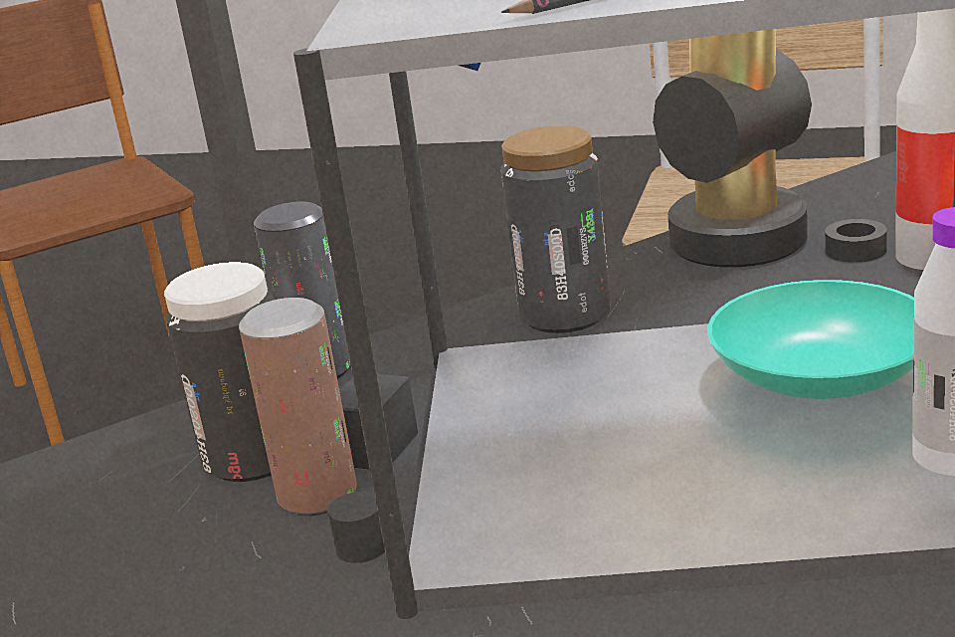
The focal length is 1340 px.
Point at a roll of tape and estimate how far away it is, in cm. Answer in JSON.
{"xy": [856, 240], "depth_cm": 110.5}
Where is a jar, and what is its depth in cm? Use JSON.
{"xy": [219, 365], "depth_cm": 86.6}
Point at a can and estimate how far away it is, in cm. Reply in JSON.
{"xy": [298, 404], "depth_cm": 82.2}
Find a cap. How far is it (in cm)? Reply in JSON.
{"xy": [356, 528], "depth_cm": 79.4}
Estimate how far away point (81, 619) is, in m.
0.788
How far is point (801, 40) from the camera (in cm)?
242.8
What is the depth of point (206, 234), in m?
3.963
